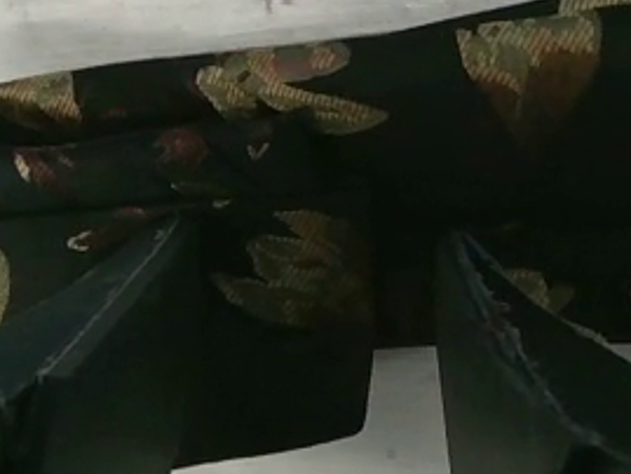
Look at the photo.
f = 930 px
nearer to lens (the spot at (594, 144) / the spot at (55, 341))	spot at (55, 341)
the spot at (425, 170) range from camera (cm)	14.3
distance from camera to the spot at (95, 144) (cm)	14.7
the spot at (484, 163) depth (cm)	14.0
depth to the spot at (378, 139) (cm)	14.3
